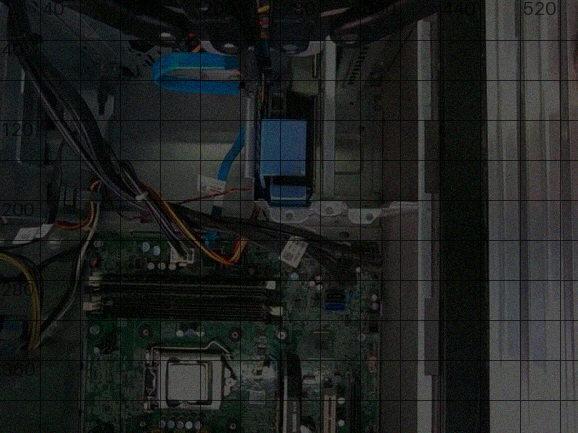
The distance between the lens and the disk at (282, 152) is 16 centimeters.
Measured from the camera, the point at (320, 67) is 17 centimeters away.
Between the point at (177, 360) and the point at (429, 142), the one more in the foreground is the point at (429, 142).
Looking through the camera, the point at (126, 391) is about 29 centimeters away.
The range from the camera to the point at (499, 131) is 33 centimeters.
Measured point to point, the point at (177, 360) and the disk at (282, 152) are 21 centimeters apart.
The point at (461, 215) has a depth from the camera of 14 centimeters.
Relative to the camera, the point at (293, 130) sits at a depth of 16 centimeters.
